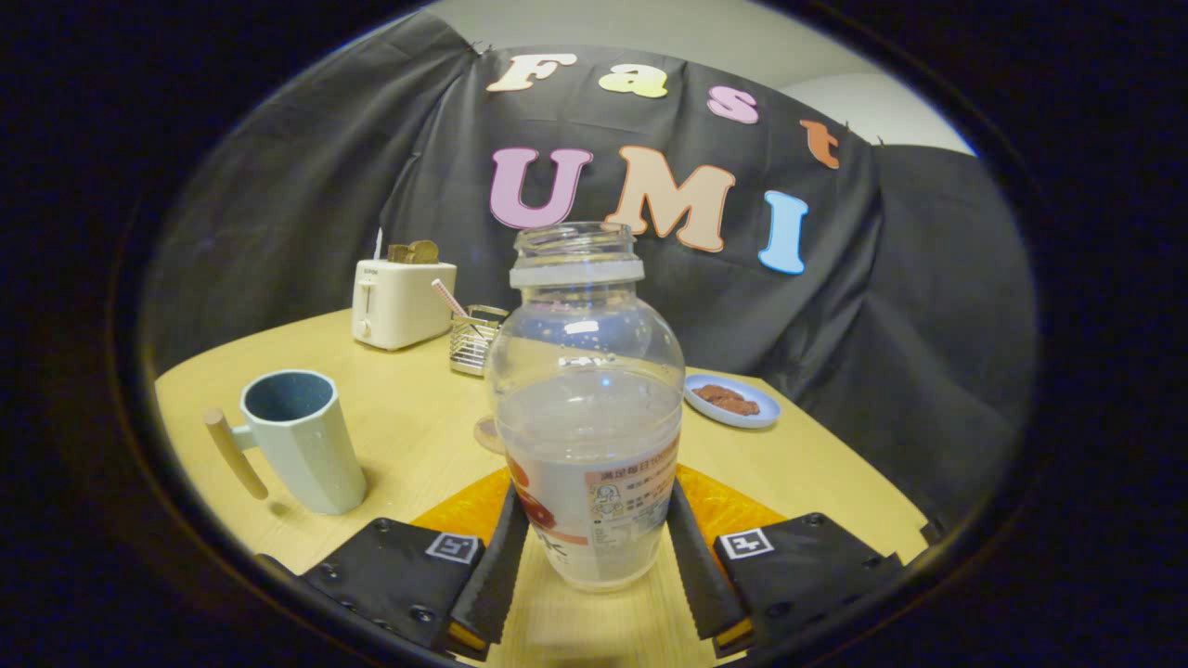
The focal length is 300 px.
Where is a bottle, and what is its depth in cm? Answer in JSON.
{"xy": [583, 358], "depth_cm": 8.3}
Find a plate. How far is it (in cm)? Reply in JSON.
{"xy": [756, 420], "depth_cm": 40.9}
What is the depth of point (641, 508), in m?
0.09
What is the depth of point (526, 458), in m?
0.09
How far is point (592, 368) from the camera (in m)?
0.08
